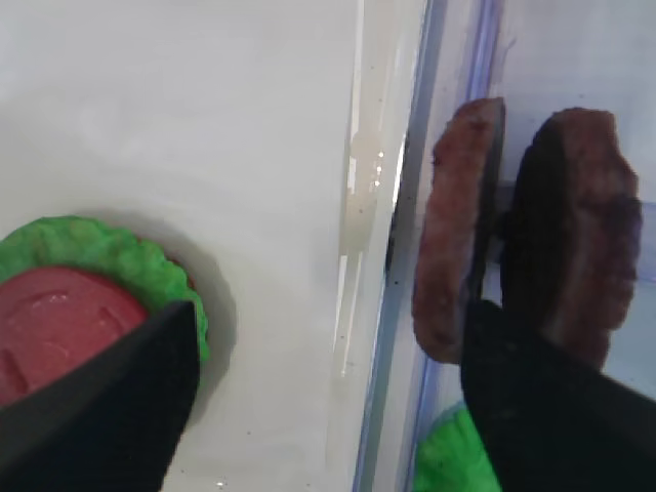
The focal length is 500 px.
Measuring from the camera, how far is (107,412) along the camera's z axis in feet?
0.250

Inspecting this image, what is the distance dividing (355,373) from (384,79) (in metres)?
0.134

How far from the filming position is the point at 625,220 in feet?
0.404

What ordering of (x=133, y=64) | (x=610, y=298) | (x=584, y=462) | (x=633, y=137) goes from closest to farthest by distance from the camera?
(x=584, y=462) < (x=610, y=298) < (x=633, y=137) < (x=133, y=64)

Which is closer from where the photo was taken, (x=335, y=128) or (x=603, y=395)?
(x=603, y=395)

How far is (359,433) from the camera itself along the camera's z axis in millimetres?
240

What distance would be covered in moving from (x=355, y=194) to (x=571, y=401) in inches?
6.13

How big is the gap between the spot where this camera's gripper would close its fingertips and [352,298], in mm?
109

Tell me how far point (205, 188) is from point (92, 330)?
7.8 cm

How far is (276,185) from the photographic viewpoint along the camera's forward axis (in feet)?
0.745

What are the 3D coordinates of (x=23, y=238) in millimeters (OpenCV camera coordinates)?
(-139, 4, 227)

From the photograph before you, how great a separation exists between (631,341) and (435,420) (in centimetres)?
9.3

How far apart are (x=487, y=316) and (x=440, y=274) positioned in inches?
1.08

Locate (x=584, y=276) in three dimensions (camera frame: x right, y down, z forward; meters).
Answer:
(0.063, 0.011, 0.126)

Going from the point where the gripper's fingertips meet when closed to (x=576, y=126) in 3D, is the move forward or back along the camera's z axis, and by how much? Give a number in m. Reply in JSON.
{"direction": "forward", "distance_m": 0.023}

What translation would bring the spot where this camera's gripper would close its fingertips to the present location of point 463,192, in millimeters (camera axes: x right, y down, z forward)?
(35, -35, 8)

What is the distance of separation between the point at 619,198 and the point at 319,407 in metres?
0.168

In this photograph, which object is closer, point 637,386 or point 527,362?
point 527,362

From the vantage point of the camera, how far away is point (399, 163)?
0.219 meters

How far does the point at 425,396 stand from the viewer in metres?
0.235

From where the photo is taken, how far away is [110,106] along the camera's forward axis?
23.1 cm

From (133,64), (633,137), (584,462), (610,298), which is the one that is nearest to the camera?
(584,462)

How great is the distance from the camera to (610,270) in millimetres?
124

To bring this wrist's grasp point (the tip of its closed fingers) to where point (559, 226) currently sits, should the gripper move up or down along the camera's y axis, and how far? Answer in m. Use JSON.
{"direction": "up", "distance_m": 0.026}

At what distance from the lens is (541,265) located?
0.488 ft

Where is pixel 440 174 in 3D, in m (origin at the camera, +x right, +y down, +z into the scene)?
(0.029, -0.015, 0.135)

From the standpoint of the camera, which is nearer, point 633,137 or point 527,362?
point 527,362
